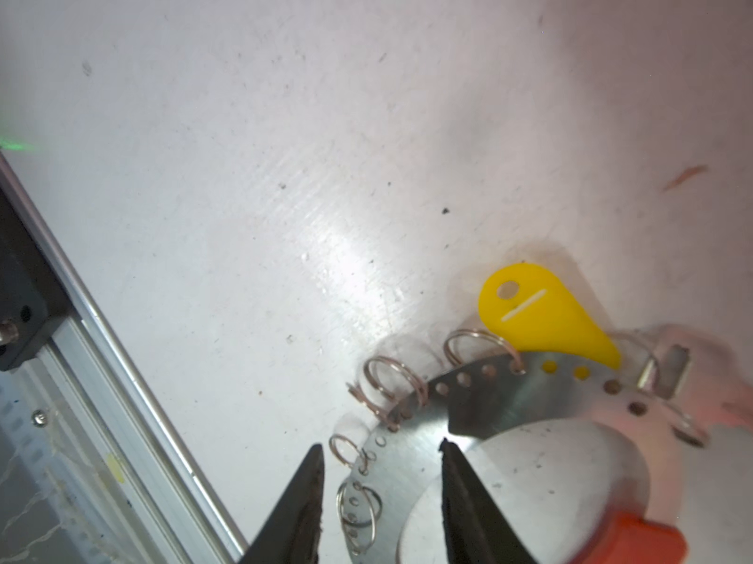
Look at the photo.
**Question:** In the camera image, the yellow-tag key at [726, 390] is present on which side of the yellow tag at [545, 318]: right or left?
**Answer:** right

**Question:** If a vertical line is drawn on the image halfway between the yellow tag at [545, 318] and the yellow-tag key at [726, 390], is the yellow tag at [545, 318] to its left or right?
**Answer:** left

